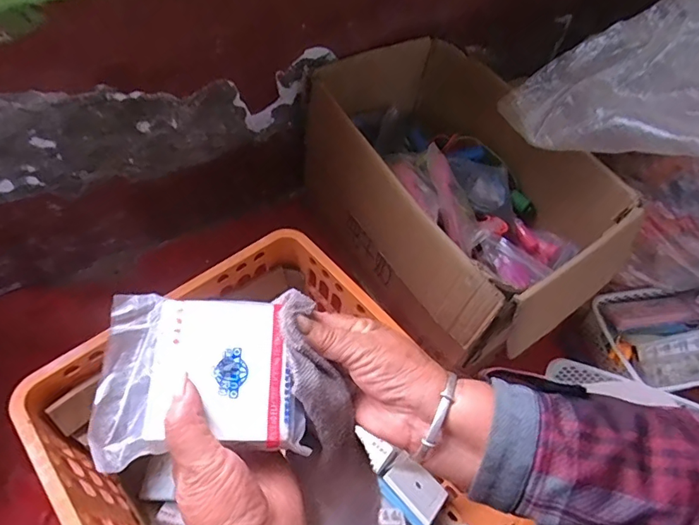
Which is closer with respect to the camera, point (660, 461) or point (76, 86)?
point (660, 461)

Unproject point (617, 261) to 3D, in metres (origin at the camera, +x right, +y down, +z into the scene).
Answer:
(0.431, -0.002, 0.780)

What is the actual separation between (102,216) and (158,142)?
178 mm

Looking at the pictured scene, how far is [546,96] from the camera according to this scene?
0.80m

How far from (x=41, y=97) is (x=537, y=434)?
2.428ft

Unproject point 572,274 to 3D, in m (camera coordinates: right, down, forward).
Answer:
(0.355, 0.019, 0.774)

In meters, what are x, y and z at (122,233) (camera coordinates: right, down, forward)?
(-0.436, -0.057, 0.934)

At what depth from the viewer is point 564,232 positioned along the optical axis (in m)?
1.01

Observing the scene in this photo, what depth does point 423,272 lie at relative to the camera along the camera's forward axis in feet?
2.44

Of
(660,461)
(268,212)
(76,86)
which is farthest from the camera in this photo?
(268,212)

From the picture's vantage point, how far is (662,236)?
2.702ft

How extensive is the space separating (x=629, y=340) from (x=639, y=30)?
514mm

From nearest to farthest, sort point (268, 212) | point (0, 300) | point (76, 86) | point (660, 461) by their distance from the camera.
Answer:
point (660, 461) < point (76, 86) < point (0, 300) < point (268, 212)

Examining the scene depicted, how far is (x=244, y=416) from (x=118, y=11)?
60.2 cm

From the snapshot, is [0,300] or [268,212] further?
[268,212]

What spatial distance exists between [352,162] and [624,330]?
58.3cm

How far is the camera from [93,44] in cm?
65.9

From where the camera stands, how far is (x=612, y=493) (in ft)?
0.94

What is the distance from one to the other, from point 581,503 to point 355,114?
864 mm

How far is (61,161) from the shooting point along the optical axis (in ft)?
2.49

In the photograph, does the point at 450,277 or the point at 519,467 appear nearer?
the point at 519,467

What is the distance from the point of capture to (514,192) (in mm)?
940

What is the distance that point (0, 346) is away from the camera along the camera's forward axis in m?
0.84
